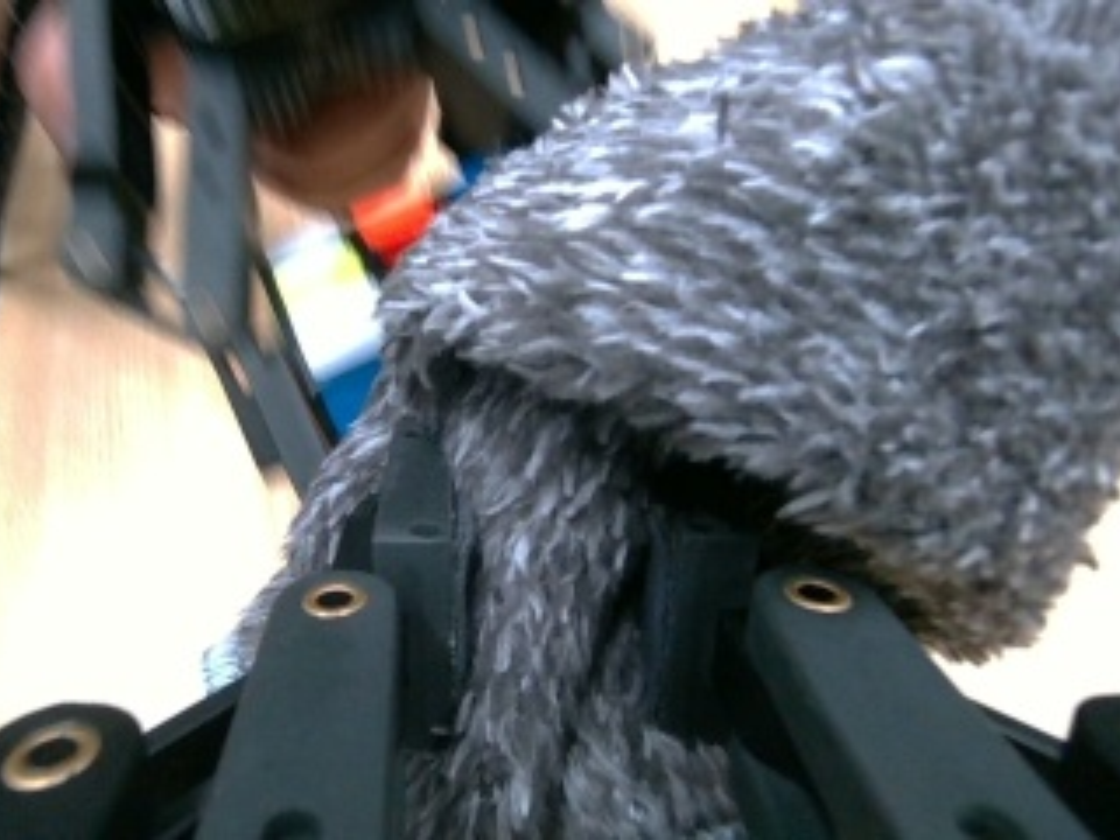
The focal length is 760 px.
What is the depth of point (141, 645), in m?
0.194
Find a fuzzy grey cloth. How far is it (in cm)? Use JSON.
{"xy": [813, 316], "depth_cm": 6.6}
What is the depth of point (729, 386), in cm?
6.5
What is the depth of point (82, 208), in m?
0.130
